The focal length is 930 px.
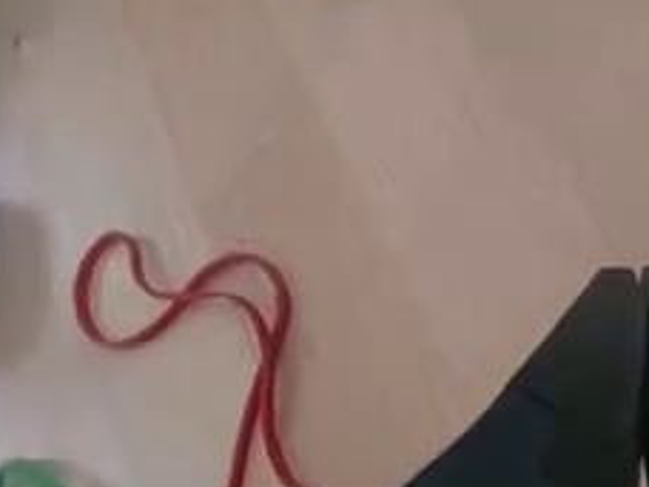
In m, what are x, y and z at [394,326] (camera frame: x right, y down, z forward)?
(0.017, 0.020, 0.226)

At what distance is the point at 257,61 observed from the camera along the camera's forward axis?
0.921 feet

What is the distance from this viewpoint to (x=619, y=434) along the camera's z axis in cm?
6.6

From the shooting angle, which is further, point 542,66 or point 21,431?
point 21,431

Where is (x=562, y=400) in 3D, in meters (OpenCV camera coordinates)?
(0.018, 0.012, 0.071)

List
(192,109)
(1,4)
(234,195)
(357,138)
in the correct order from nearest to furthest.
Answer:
(357,138) → (234,195) → (192,109) → (1,4)

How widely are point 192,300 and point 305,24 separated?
0.272 ft

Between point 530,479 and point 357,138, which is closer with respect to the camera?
point 530,479

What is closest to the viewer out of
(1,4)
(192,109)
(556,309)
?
(556,309)

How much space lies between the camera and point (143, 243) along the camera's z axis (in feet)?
0.947

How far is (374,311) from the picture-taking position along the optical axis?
0.756ft

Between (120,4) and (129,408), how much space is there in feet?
0.448

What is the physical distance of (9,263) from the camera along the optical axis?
0.325m

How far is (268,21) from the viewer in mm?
282

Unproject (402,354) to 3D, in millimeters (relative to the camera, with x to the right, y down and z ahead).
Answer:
(19, 26, 222)

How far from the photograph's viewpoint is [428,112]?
0.776ft

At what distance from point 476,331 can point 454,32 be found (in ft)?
0.259

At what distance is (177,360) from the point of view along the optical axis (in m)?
0.267

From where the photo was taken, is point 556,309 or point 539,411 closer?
point 539,411

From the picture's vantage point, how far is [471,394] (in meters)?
0.208

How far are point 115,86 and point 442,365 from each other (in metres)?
0.159

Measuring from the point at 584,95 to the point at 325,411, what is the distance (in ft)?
0.318

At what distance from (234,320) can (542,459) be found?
199 millimetres
